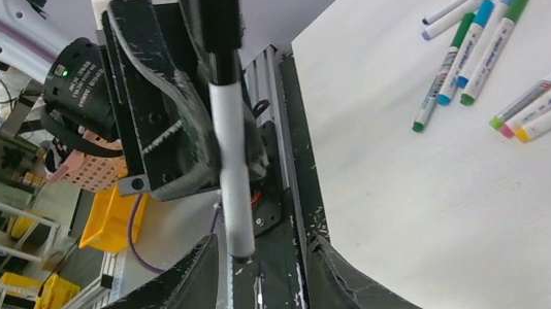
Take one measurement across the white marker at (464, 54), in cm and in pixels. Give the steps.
Actual size ≈ 12.3 cm
Edge pixels: (442, 104), (490, 0)
Size in the image = √((490 − 442)² + (104 − 0)²) = 115 px
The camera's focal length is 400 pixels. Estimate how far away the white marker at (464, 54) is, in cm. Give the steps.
Depth = focal length × actual size / size in the image = 400 × 12.3 / 115 = 42.8 cm
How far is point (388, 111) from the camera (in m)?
0.470
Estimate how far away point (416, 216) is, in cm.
38.4
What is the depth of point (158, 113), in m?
0.196
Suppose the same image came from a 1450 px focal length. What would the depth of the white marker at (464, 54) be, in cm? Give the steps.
Depth = focal length × actual size / size in the image = 1450 × 12.3 / 115 = 155.1 cm
